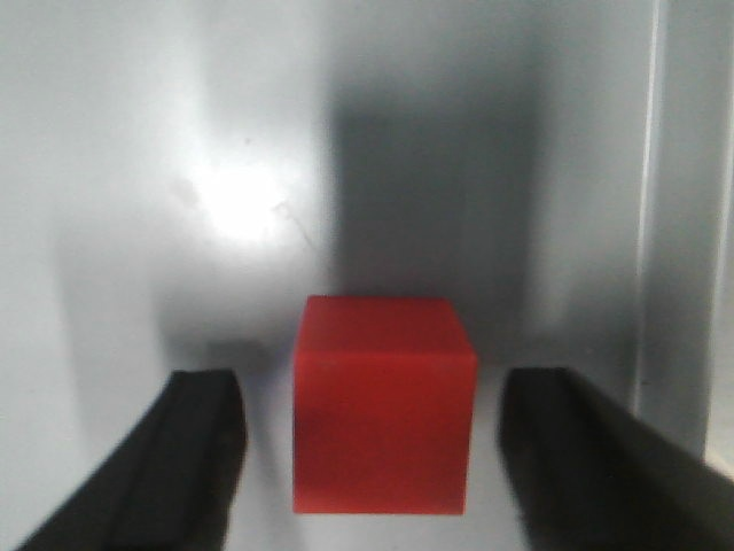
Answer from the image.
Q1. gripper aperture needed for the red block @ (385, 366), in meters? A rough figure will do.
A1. 0.03 m

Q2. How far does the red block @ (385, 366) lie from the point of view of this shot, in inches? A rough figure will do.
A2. 4 in

